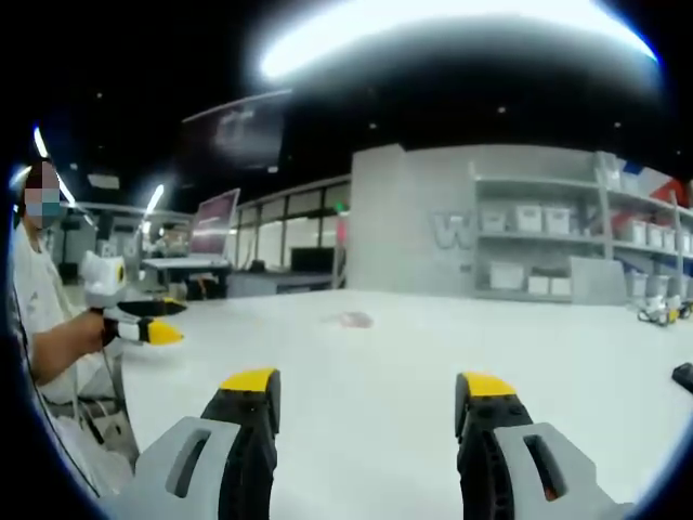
Camera distance of the spot at pixel <468, 332> (cm)? Number only.
Answer:
49.8
Find the distance between the bag at <352, 319> and the camera. Give it in cm. Number only.
Answer:
53.2
In this picture, how far from the camera is the spot at pixel <204, 166> (cm)? Number only.
Answer:
65.7
The bag at <352, 319> and the spot at pixel <505, 286>: distance (cm)? Number only.
Answer:
221.2
Is the spot at pixel <391, 418> less than 29 cm away from where the picture was taken?
Answer:
Yes
The spot at pixel <292, 376> and the spot at pixel <383, 319>: which one is nearer to the camera?
Answer:
spot at pixel <292, 376>
